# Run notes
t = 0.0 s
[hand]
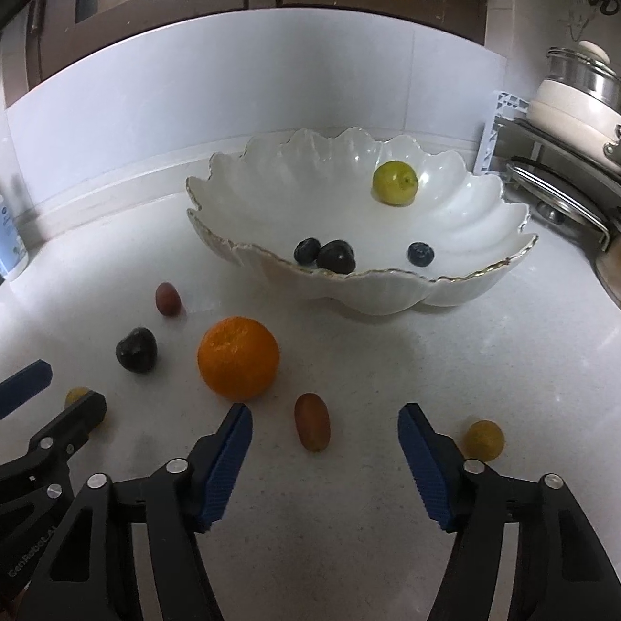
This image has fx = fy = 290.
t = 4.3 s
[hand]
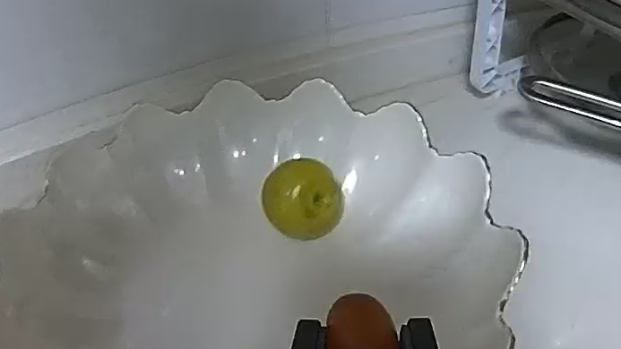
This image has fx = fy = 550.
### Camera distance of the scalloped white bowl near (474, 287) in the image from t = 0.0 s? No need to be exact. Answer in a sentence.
The camera is separated from the scalloped white bowl near (474, 287) in the image from t = 0.0 s by 14 cm.

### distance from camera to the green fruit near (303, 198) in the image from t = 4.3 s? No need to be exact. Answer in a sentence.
Looking through the camera, the green fruit near (303, 198) in the image from t = 4.3 s is about 32 cm away.

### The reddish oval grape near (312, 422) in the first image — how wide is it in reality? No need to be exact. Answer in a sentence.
The true width of the reddish oval grape near (312, 422) in the first image is 2 cm.

